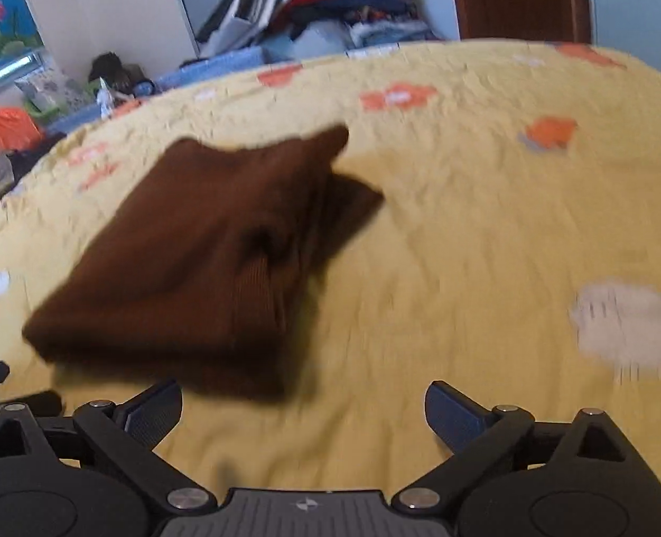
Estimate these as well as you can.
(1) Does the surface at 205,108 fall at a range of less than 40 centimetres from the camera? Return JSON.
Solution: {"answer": false}
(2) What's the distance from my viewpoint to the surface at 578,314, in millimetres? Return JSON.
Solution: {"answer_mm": 180}
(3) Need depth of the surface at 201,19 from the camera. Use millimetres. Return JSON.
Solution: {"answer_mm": 2205}
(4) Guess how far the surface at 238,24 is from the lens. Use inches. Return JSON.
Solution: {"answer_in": 64.7}
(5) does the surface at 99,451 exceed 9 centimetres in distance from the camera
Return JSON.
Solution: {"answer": false}
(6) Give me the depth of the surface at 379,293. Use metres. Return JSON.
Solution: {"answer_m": 0.225}
